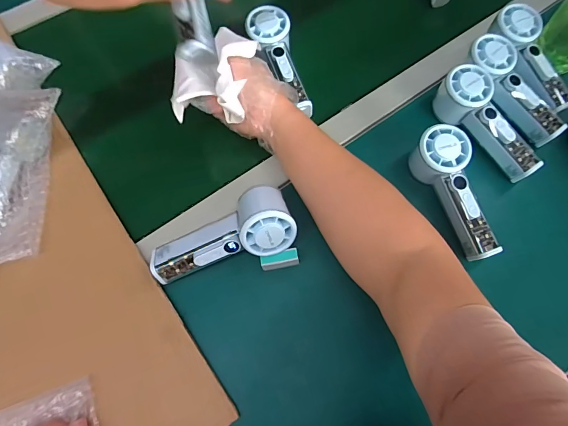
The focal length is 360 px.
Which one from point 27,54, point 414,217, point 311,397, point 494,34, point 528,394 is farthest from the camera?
point 27,54

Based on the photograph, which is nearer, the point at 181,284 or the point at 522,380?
the point at 522,380

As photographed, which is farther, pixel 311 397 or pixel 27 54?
pixel 27 54

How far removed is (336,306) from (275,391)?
10.7 centimetres

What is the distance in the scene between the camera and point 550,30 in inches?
16.90

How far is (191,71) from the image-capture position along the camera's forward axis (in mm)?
401

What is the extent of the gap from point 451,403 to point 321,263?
7.55 inches

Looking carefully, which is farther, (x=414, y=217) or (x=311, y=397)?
(x=311, y=397)

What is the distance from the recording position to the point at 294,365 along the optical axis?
394 millimetres

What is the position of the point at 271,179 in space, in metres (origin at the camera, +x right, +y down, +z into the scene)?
(-0.012, -0.041, 0.441)

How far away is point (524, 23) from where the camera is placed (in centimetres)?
42.1

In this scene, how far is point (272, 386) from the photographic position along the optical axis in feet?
1.28

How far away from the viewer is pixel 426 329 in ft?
0.91

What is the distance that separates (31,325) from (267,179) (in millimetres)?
290

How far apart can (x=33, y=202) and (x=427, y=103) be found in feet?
1.61

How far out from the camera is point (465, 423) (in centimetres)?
22.4

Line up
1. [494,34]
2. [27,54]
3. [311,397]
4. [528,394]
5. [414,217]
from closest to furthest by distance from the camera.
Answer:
[528,394] < [414,217] < [311,397] < [494,34] < [27,54]

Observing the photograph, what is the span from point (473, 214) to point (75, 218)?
1.474 feet

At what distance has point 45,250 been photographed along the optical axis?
1.421 ft

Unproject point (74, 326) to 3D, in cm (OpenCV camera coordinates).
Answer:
(-21.5, 11.7, 40.5)

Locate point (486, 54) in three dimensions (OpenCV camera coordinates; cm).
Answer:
(24.6, -19.1, 40.6)

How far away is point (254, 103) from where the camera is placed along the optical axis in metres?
0.40

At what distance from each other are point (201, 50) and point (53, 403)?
37.6cm
